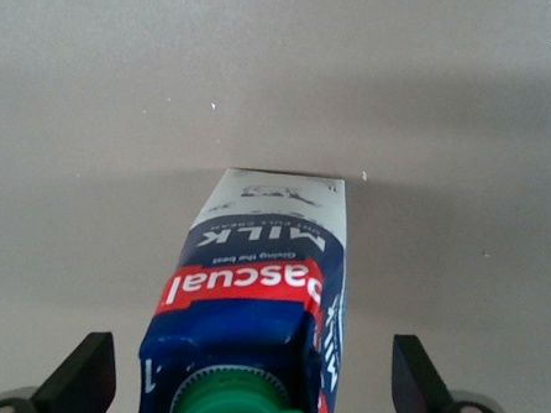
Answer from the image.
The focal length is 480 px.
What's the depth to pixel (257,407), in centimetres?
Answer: The distance between the lens and pixel (257,407) is 12.1 cm.
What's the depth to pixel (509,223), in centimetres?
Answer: The distance between the lens and pixel (509,223) is 30.0 cm.
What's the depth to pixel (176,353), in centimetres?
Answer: The distance between the lens and pixel (176,353) is 12.9 cm.
